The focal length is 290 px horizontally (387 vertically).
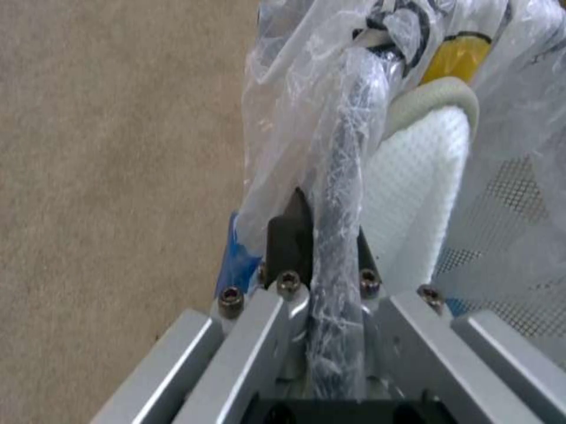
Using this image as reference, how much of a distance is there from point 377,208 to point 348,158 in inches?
2.15

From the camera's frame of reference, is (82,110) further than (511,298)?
Yes

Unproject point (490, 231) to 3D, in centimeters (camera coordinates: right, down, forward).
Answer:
(14.9, 0.9, 20.5)

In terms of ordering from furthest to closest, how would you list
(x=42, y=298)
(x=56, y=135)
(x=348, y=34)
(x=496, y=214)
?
(x=56, y=135) > (x=42, y=298) > (x=496, y=214) > (x=348, y=34)

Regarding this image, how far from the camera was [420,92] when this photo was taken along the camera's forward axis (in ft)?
0.398

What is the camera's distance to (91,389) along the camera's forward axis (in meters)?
0.325

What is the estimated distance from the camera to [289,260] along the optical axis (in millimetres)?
103

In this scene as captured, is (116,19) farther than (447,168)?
Yes

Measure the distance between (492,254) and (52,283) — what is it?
1.462 feet

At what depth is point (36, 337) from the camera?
32.0cm

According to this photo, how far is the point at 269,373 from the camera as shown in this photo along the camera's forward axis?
80 millimetres

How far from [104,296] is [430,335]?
0.383m

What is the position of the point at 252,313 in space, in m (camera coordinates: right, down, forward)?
(-0.008, 0.021, 0.080)

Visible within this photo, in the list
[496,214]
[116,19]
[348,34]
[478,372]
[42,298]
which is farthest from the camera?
[116,19]

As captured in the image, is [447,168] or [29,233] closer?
[447,168]

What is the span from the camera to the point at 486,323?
0.248 ft

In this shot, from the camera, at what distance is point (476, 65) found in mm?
133

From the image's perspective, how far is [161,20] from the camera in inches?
18.50

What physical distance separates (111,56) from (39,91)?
0.328 feet

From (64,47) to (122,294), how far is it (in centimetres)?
28.3

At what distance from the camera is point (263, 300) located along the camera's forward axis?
84mm

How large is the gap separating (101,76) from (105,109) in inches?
1.64

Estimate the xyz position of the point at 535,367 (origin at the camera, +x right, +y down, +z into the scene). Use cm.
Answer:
(5.7, 2.6, 6.5)
